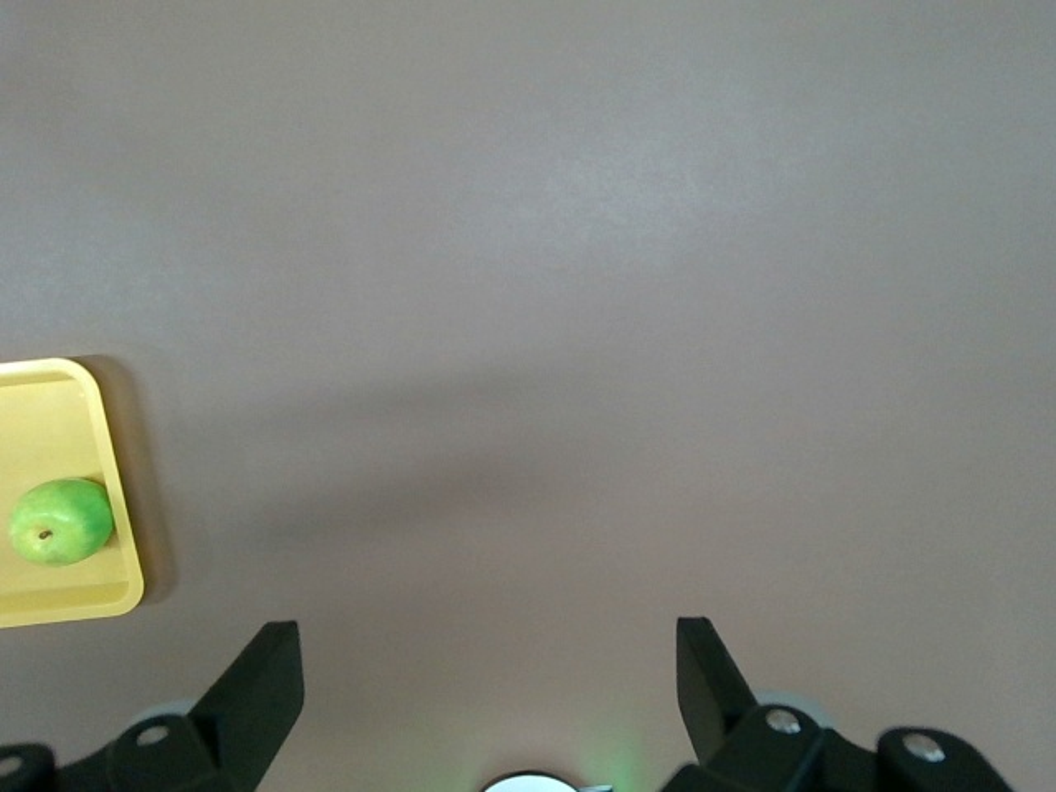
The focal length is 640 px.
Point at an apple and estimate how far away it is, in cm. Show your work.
Position in the image: (61, 518)
Edges: (50, 482), (70, 563)
Size in the image = √((70 − 50)² + (563 − 482)²) = 83 px
Physical size ≈ 7.8 cm
Distance from the camera = focal length × physical size / size in the image = 640 × 7.8 / 83 = 60.1 cm
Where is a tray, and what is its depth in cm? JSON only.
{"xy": [66, 438], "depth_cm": 62.5}
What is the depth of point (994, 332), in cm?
61.1
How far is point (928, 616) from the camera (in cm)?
66.9
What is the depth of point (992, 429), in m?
0.63
